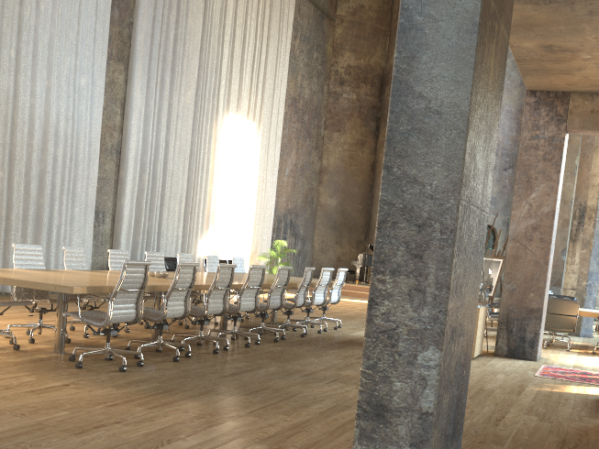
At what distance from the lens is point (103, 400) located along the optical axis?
5965mm

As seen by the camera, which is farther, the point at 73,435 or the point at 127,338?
the point at 127,338

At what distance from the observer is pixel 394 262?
4.41 metres

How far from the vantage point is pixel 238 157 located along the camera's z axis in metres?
21.0

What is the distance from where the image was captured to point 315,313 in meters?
16.1

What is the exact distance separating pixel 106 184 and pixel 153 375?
9.37 m

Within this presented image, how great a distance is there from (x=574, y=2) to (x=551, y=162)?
4037 mm

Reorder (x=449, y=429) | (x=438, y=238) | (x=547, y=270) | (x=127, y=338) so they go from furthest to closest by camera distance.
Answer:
(x=547, y=270) > (x=127, y=338) > (x=449, y=429) > (x=438, y=238)

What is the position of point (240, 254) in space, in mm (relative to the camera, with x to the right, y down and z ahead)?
(-1572, 814, 21709)

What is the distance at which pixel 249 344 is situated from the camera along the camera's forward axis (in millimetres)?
9862

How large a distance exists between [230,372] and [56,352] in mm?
1760

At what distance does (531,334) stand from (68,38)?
9.28 metres

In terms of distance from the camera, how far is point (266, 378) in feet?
25.2

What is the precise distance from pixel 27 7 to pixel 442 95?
10.9m

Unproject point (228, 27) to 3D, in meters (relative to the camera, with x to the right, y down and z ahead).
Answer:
(-1.69, -4.70, 20.09)

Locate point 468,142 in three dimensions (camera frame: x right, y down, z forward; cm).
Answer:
(90, -43, 436)

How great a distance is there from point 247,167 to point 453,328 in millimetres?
17335

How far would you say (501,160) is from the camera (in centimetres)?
2583

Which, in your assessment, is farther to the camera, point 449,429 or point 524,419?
point 524,419

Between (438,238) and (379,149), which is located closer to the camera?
(438,238)

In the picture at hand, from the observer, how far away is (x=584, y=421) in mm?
7046

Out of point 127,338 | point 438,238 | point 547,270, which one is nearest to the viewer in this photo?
point 438,238

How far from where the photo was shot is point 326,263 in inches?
1077
